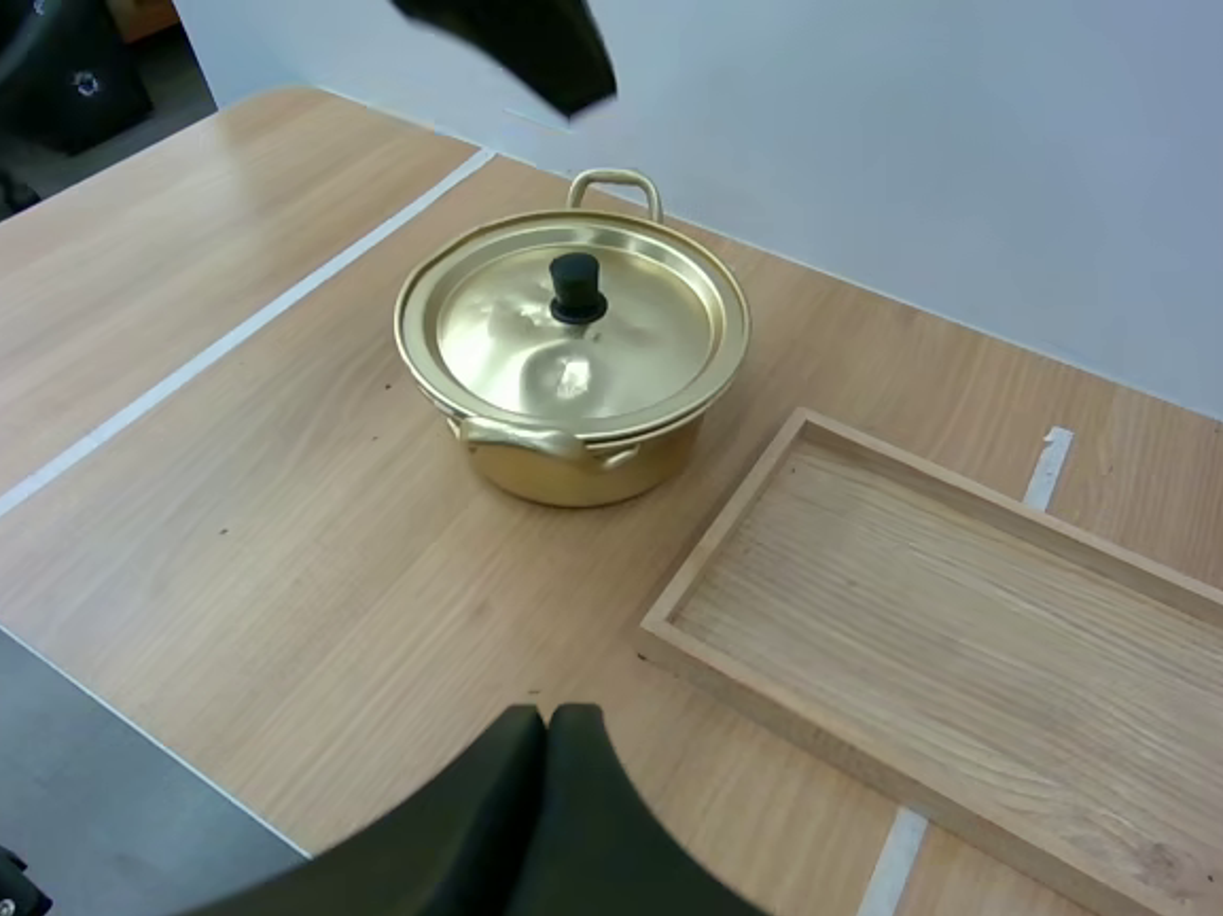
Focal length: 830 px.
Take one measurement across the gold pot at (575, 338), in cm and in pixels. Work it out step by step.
True span ~ 16.6 cm
Edges: (500, 221), (673, 473)
Span in the image = sqrt((673 - 500)**2 + (473 - 221)**2) = 306 px
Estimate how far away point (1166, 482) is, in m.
0.441
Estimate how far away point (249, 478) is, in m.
0.424
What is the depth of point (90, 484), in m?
0.418
